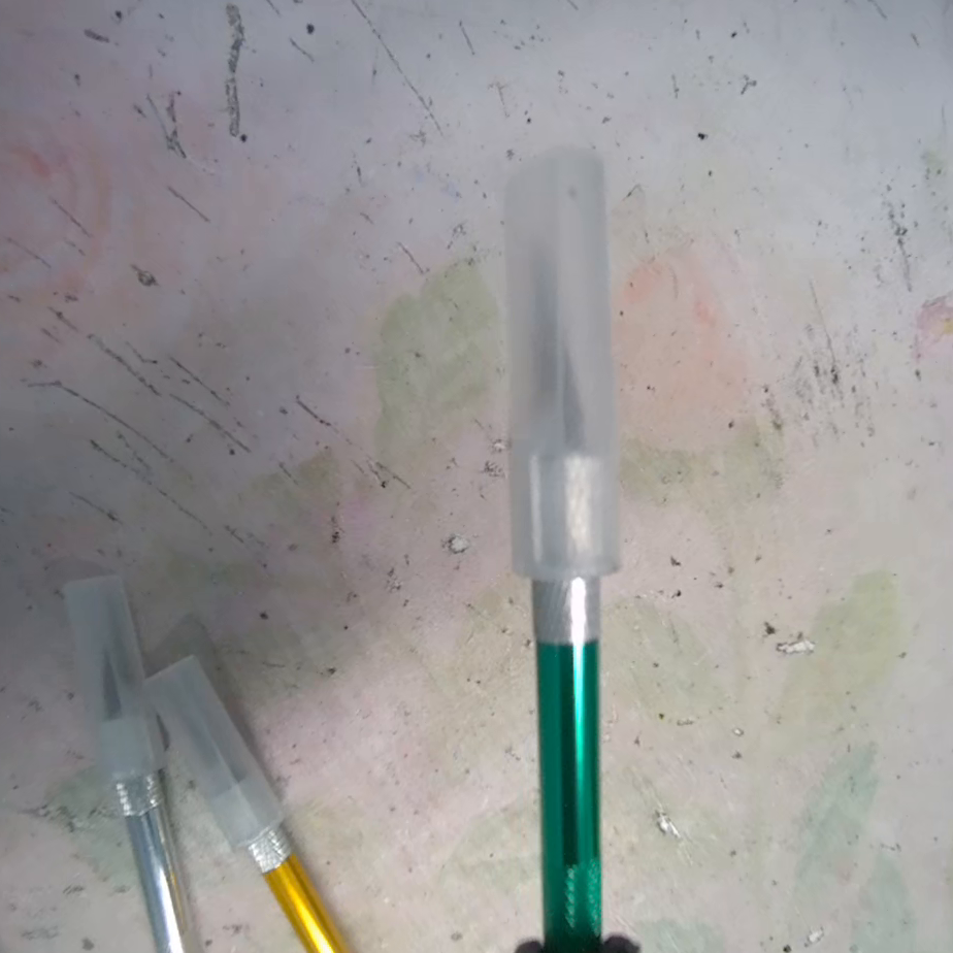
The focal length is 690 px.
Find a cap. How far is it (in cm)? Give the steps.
Pixel: (240, 794)
Opposite edges: (168, 668), (262, 836)
Size in pixels = sqrt((262 - 168)^2 + (836 - 668)^2) = 193 px
True size: about 3.9 cm
Depth = focal length * true size / size in pixels = 690 * 3.9 / 193 = 13.9 cm
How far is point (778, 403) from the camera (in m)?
0.189
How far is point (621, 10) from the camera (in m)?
0.175
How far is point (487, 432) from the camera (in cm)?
16.8
